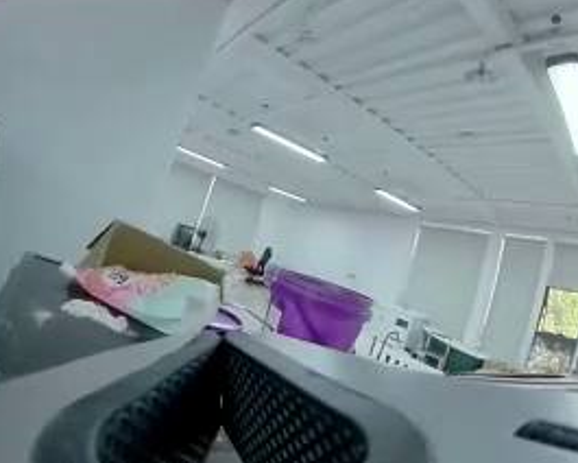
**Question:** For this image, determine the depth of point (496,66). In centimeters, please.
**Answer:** It's 168.9 cm away.

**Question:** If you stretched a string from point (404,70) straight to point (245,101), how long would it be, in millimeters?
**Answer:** It's about 1839 mm.

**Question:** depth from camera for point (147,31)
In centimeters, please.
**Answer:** Somewhere near 133.1 cm.

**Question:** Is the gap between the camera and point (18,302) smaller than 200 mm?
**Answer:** No

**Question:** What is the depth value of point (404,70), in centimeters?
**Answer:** I'd say 236.6 cm.

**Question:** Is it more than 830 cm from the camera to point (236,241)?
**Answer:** No

